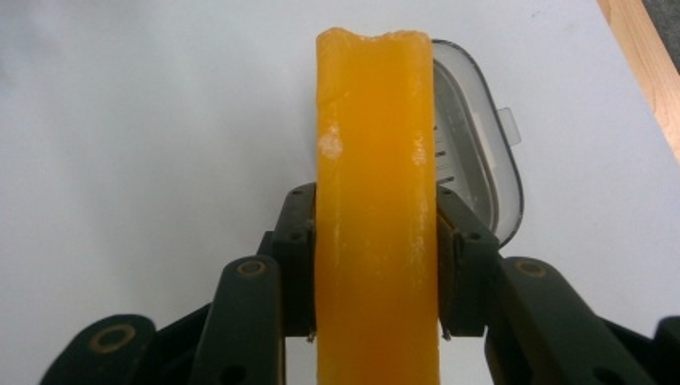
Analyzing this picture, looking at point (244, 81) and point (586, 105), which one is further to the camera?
point (586, 105)

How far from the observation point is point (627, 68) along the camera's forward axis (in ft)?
0.858

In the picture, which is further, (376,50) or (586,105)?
(586,105)

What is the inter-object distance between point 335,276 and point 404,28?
8.67 inches

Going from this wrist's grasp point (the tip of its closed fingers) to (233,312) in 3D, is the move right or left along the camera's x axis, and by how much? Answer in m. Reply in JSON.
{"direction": "left", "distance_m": 0.027}

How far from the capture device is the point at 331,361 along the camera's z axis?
83 mm

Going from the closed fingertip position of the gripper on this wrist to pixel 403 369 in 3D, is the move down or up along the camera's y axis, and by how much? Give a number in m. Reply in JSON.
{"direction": "down", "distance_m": 0.033}

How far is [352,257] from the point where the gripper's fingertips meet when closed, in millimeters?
30

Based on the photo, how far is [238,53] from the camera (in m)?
0.231

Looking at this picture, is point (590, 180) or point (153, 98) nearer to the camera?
point (153, 98)

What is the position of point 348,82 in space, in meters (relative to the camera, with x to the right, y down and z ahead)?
(0.003, -0.028, 0.088)

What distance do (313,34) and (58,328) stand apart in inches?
9.55

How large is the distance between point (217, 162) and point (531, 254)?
0.722 feet

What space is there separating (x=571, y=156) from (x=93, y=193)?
0.323m

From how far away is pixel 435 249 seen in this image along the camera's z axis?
0.280 feet

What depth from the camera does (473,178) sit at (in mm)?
207

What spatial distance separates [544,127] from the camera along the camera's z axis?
25.0cm

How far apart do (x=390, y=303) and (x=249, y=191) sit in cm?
15.9

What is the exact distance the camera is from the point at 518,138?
0.811 ft

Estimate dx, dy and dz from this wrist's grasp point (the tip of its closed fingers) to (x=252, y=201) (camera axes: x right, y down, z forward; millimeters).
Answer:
(-64, -3, 110)

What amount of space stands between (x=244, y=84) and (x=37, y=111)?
0.127 metres

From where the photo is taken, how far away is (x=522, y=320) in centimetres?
6.0

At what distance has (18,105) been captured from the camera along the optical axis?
21.4 centimetres

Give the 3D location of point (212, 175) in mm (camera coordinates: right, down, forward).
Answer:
(-80, -11, 221)

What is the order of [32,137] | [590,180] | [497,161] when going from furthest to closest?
[590,180]
[32,137]
[497,161]

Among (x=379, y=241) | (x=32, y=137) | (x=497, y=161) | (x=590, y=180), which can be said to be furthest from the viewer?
(x=590, y=180)

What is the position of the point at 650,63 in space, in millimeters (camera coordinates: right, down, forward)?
(257, -107, 285)
